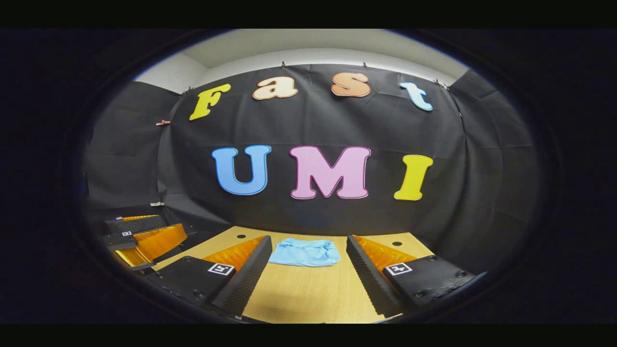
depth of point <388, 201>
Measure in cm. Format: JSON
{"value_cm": 69.4}

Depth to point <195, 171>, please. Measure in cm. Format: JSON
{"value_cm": 63.9}

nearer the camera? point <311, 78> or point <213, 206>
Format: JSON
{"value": "point <311, 78>"}

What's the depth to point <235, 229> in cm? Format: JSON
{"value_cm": 83.8}

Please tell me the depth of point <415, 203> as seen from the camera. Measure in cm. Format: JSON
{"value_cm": 68.0}

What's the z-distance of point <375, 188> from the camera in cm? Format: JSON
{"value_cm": 67.7}

